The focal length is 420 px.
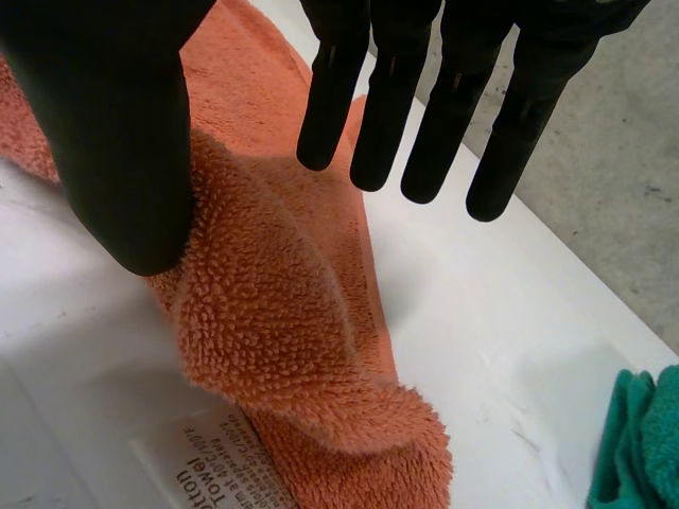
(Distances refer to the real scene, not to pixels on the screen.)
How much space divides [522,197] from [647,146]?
138 mm

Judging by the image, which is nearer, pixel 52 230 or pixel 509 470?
pixel 52 230

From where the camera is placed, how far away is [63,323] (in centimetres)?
11.7

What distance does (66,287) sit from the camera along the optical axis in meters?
0.123

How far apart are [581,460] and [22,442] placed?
0.241 meters

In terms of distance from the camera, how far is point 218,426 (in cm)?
12.2

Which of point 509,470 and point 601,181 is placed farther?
point 601,181

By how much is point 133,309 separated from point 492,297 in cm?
23.4

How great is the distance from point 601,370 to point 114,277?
1.085 feet

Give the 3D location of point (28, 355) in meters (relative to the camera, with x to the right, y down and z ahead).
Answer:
(-0.080, 0.027, 0.108)

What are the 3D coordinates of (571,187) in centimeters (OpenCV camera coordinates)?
(28.4, -7.7, 50.1)

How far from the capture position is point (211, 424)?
121 mm

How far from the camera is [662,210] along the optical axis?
45.9cm

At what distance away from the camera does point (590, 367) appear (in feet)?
0.984

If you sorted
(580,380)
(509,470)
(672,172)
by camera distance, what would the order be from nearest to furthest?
(509,470)
(580,380)
(672,172)

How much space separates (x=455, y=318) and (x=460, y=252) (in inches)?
3.09

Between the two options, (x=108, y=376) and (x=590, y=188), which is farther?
(x=590, y=188)

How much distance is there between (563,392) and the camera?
253mm

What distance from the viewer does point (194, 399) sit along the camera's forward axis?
0.404 ft

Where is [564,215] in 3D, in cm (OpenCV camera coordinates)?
(28.3, -4.4, 51.2)

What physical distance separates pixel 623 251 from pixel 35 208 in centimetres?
56.3

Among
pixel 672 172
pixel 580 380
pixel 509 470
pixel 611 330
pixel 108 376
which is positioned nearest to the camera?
pixel 108 376

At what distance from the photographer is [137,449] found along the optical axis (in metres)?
0.108
